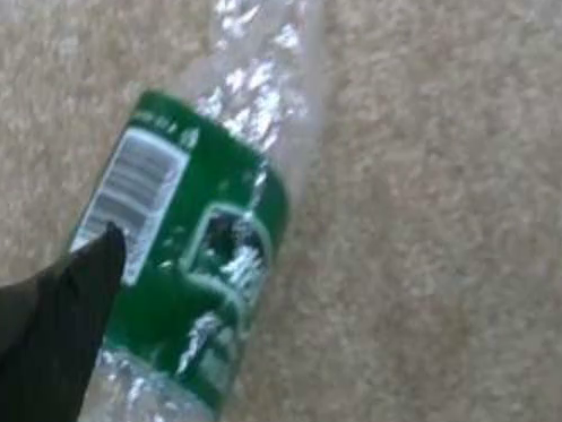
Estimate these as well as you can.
In this picture, how far from the camera is pixel (17, 367)? Answer in a sentence.
It's roughly 8.2 centimeters from the lens.
What's the distance from my viewpoint to pixel (49, 371)? Answer in a sentence.
I'd say 9.1 centimeters.
what depth is pixel (66, 313) at
Tell me briefly.
Close to 9.9 centimeters.
What's the depth to pixel (103, 289)? Answer in a sentence.
It's 11.6 centimeters away.
what depth is pixel (76, 354) at
Tell me briefly.
Estimated at 10.2 centimeters.
What is the distance between pixel (66, 313) and pixel (76, 354), measured point to point? Answer in a sentence.
I get 0.7 centimeters.
